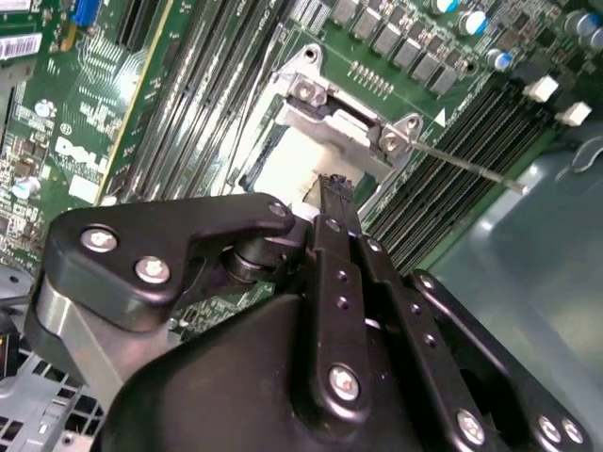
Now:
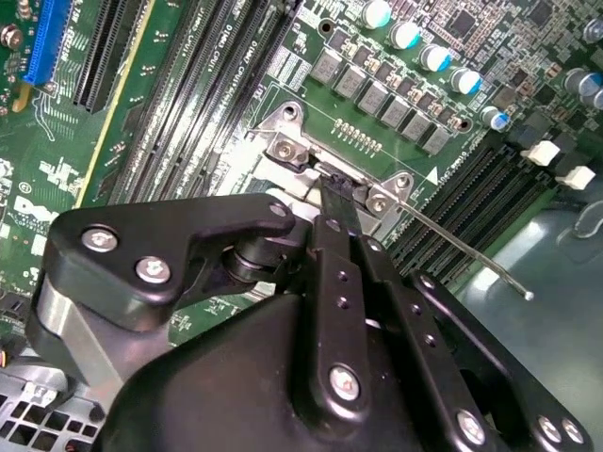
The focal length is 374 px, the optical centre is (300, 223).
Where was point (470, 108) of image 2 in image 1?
[476, 51]
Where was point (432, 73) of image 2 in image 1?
[441, 17]
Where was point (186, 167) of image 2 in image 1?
[214, 107]
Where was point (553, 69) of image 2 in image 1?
[553, 12]
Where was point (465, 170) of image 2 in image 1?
[471, 111]
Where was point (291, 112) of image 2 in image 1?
[311, 55]
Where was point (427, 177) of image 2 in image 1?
[435, 119]
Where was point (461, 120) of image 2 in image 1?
[467, 62]
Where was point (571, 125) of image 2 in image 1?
[570, 68]
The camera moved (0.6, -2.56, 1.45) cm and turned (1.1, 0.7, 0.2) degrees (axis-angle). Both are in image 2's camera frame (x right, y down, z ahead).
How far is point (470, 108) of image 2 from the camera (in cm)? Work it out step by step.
In image 1: (476, 51)
Lens distortion: small
Without the rotation = (476, 51) rotated by (-1.1, -0.7, -0.2) degrees = (468, 60)
Shift in y = 60 - 108 = -48 px
Pixels from centre = 60 - 223 = -163 px
Depth = (focal length * move down - pixels from centre * move ahead) / shift = (374 * (-2.56) - (-163) * 1.45) / (-48) = (-957.44 - (-236.35)) / (-48) = -721.09 / (-48) = 15.0 cm
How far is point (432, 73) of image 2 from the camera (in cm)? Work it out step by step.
In image 1: (441, 17)
Lens distortion: small
Without the rotation = (441, 17) rotated by (-1.1, -0.7, -0.2) degrees = (434, 27)
Shift in y = 27 - 73 = -46 px
Pixels from centre = 27 - 223 = -196 px
Depth = (focal length * move down - pixels from centre * move ahead) / shift = (374 * (-2.56) - (-196) * 1.45) / (-46) = (-957.44 - (-284.2)) / (-46) = -673.24 / (-46) = 14.6 cm
